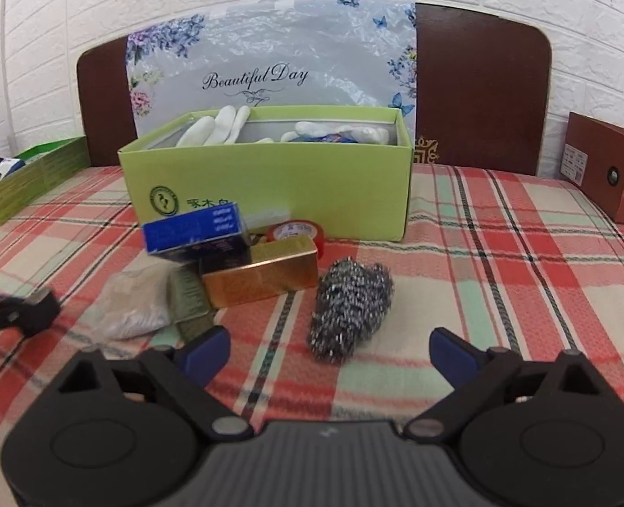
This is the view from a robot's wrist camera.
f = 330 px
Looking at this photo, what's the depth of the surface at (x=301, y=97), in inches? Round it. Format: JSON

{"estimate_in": 18}

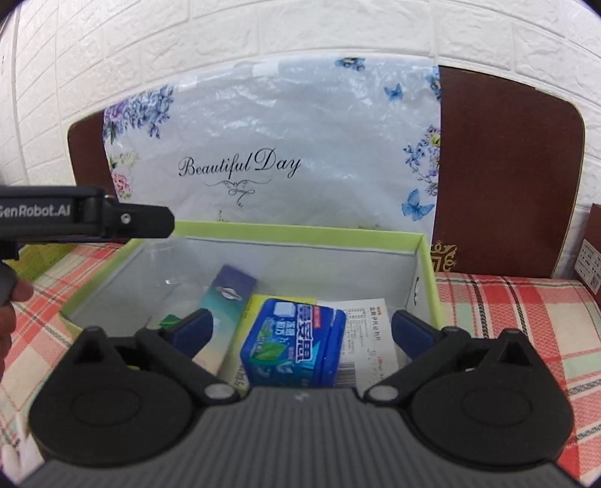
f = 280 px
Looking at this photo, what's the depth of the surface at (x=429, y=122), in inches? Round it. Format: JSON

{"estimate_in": 10}

